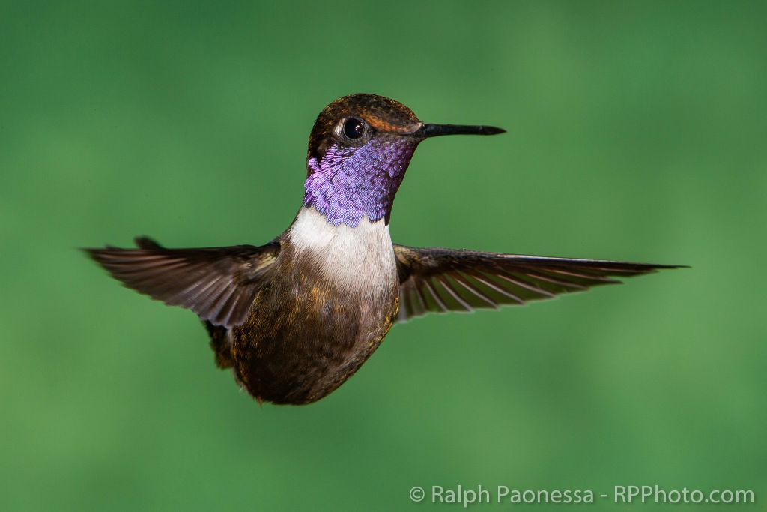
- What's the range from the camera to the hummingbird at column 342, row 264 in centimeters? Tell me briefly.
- Maybe 26.2cm.
